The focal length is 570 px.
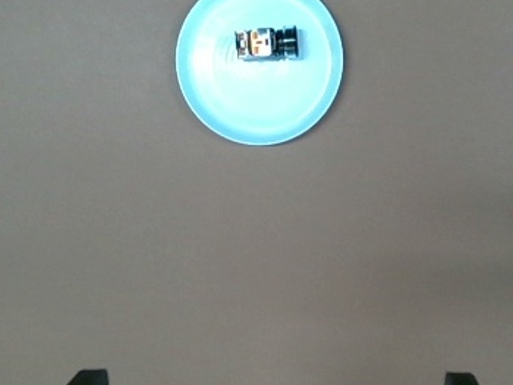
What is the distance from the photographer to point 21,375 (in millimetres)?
747

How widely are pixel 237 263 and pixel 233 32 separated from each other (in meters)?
0.268

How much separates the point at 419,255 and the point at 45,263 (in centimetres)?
45.3

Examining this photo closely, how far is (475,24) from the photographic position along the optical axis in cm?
60.2

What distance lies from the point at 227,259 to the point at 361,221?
165mm

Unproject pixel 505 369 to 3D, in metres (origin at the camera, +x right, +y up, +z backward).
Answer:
(0.297, -0.212, -0.652)

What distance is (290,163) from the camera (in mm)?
656

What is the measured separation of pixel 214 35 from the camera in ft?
2.105

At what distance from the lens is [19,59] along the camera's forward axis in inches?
27.03

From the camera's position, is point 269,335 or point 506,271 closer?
point 506,271

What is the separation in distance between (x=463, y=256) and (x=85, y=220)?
450mm

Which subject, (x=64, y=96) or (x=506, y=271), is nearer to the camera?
(x=506, y=271)

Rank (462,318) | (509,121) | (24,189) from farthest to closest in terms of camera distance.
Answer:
(24,189) → (462,318) → (509,121)

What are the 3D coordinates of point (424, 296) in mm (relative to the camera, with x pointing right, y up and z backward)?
(198, -123, -654)

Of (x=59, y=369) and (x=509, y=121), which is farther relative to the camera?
(x=59, y=369)

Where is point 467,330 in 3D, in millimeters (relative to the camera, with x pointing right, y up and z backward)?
(249, -164, -652)

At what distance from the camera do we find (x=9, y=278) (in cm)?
72.9

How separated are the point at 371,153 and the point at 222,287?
0.240m

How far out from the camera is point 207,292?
2.276 ft

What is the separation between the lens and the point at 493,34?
600 mm

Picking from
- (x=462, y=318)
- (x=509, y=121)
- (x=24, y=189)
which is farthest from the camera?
(x=24, y=189)

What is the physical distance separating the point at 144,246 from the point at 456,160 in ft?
1.248

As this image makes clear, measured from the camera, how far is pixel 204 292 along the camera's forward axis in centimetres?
69.4
